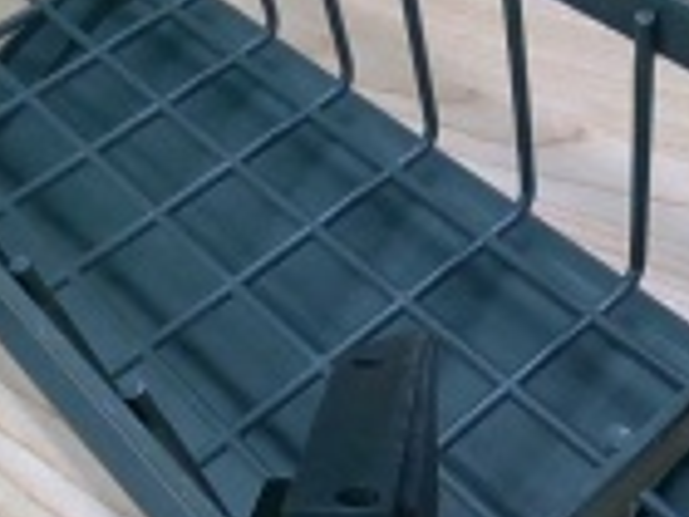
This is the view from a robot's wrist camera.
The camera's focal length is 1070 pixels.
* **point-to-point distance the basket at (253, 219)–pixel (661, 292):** 9.8 centimetres.
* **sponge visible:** No.
